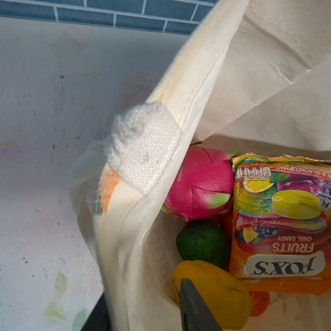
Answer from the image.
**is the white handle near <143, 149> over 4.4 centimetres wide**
No.

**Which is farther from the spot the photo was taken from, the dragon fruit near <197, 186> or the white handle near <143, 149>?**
The dragon fruit.

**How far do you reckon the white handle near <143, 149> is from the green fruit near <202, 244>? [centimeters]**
16.9 centimetres.

